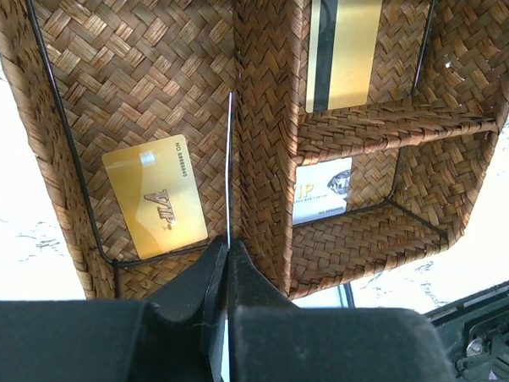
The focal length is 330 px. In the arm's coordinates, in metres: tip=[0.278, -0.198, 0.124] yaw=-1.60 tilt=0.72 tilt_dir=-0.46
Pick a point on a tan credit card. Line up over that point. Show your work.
Tan credit card: at (150, 173)
Spot straight below the gripper: (183, 202)
Offset right in the picture: about -0.023 m
Offset up in the picture: about 0.023 m
Picture right, in the arm's axes = (cos(yaw), sin(yaw)) = (cos(-1.60), sin(-1.60)) = (-0.029, -1.000)
Picture up, in the arm's axes = (-sin(yaw), cos(yaw)) = (1.000, -0.029)
Move = offset right * picture right + offset up * picture up = -0.023 * (-0.029, -1.000) + 0.023 * (1.000, -0.029) = (0.024, 0.022) m
Target = tip + move = (0.278, -0.198) + (0.024, 0.022) = (0.302, -0.176) m
Distance to move = sqrt(0.024^2 + 0.022^2) = 0.033 m
Lined up already (within 0.02 m)? 0.033 >= 0.02, so no
